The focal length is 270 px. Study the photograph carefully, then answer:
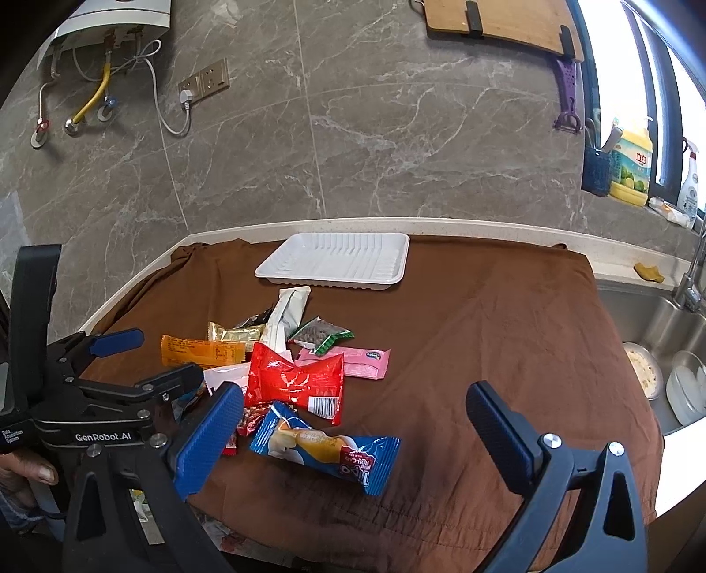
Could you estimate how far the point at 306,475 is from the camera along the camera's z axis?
0.718ft

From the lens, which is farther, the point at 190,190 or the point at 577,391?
the point at 190,190

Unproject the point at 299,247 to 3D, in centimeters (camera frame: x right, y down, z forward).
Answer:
(-12.6, -13.5, 61.4)

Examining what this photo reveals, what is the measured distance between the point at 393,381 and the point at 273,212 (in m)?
0.516

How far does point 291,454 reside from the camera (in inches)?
8.65

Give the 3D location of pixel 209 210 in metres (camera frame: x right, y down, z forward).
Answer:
(-0.408, -0.267, 0.655)

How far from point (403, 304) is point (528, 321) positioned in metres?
0.200

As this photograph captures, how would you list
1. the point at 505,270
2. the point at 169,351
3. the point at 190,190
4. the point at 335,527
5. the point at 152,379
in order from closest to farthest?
the point at 152,379, the point at 335,527, the point at 169,351, the point at 505,270, the point at 190,190

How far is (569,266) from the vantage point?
434 mm

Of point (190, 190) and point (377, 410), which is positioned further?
point (190, 190)

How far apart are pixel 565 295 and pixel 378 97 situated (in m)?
0.517

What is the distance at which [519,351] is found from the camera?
1.005 ft

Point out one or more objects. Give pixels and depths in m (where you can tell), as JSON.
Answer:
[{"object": "blue cake-roll packet", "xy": [327, 448], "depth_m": 0.212}, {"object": "steel sink", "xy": [653, 326]}]

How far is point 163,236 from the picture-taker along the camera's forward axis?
61.4 centimetres

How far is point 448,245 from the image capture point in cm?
55.3

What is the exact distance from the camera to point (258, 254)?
62.3cm

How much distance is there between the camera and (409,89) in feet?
1.287

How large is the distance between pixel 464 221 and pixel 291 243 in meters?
0.392
